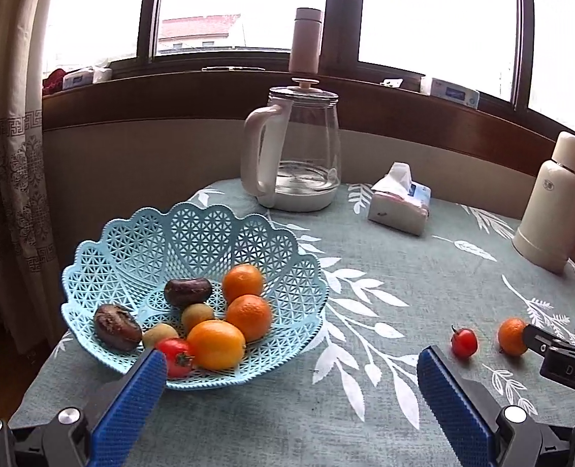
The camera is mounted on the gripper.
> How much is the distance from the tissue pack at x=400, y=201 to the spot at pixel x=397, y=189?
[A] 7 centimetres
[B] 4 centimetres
B
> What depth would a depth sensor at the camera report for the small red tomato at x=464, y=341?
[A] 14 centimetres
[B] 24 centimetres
B
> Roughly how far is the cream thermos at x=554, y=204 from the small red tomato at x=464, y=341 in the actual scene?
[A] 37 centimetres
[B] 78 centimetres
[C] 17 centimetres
A
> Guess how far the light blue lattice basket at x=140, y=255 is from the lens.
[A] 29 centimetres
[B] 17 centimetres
A
